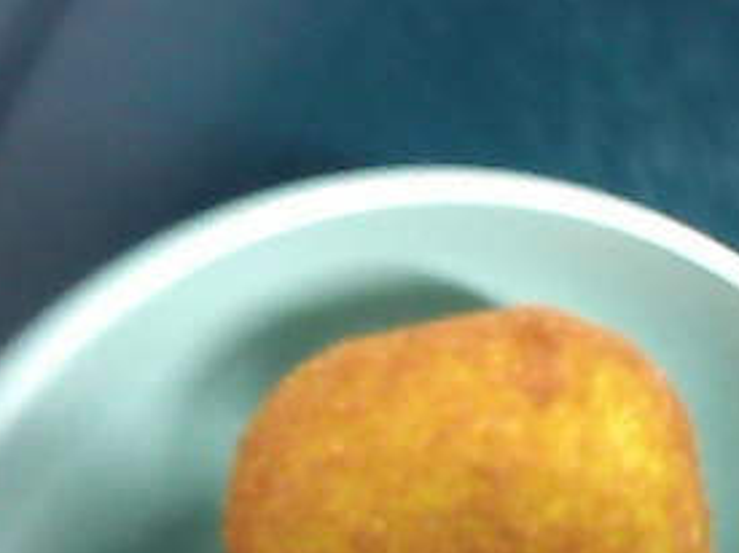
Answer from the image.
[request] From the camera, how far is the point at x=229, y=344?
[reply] ~6.0 inches
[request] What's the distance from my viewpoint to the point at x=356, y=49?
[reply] ~8.1 inches
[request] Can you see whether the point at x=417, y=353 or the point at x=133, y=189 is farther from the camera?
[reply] the point at x=133, y=189
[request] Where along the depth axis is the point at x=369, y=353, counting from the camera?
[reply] ~4.7 inches
